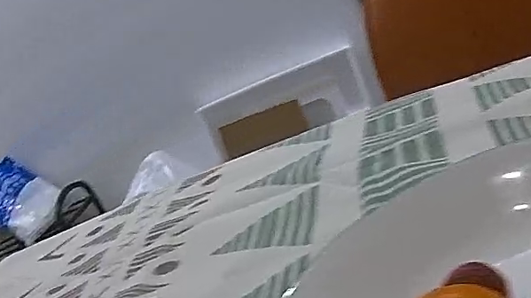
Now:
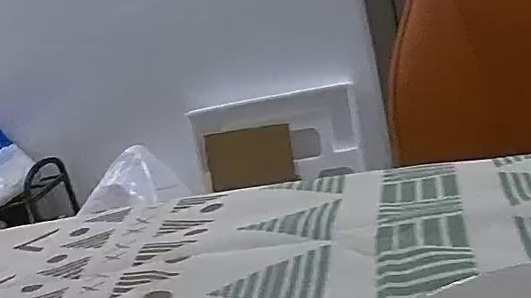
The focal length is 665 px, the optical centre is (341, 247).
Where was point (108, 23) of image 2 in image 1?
[103, 41]
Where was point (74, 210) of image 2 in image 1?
hidden
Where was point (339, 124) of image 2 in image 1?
[346, 88]
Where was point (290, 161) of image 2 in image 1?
hidden
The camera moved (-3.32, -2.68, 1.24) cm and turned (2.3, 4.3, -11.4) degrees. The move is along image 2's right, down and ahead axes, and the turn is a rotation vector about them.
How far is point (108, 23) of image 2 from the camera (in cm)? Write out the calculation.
Match in image 1: (103, 41)
Lens distortion: too large to triangulate
Depth ≈ 169.0 cm
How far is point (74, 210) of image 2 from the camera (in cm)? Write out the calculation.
Match in image 1: hidden, so can't triangulate
Depth ≈ 194.6 cm
